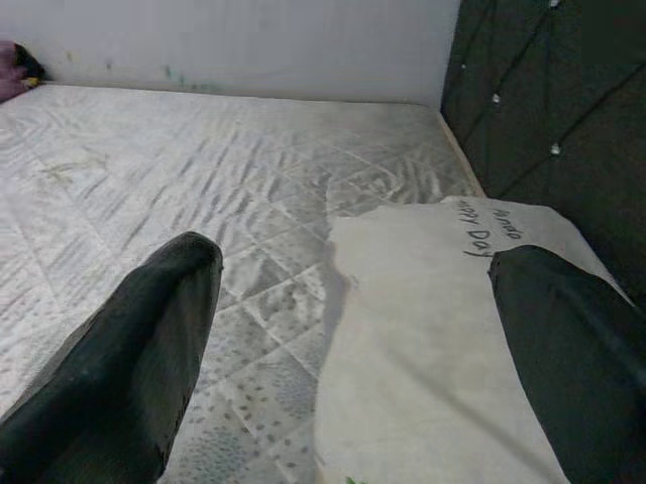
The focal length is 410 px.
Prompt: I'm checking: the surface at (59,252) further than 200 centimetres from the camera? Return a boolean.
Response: False

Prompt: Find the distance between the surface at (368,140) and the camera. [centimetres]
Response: 102.8

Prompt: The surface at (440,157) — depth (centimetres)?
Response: 95.8

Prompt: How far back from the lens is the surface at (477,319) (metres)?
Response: 0.344

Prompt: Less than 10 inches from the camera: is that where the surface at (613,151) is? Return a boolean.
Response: False

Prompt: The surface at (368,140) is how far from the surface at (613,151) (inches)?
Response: 24.1

